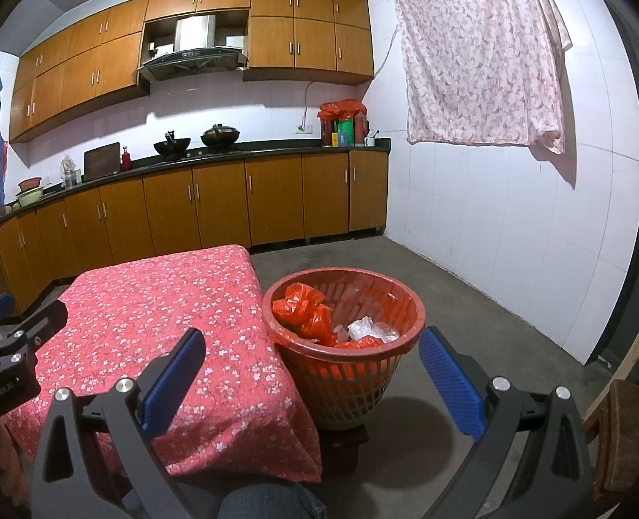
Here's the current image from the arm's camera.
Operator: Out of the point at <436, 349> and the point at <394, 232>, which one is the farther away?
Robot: the point at <394, 232>
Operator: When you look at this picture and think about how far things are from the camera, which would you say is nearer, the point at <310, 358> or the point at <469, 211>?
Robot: the point at <310, 358>
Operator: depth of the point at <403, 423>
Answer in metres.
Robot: 0.65 metres
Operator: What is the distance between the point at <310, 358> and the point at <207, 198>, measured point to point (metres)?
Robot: 1.63 metres
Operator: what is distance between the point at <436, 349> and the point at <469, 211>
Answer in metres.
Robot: 1.53 metres
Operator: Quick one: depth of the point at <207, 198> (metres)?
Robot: 1.67 metres
